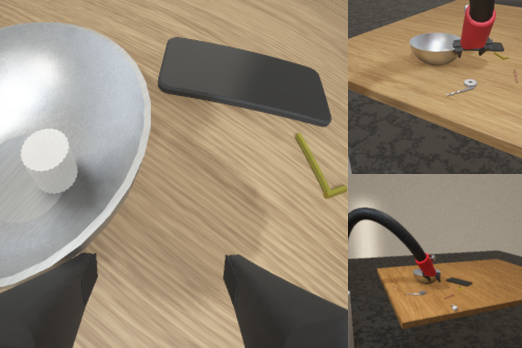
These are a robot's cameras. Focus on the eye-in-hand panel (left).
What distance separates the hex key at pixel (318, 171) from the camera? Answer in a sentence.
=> The depth is 20.0 cm.
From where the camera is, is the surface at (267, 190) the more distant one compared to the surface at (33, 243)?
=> Yes
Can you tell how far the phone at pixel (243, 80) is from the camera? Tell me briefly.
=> 23.3 cm or so.
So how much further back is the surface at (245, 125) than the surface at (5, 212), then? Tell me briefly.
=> 6.0 cm.
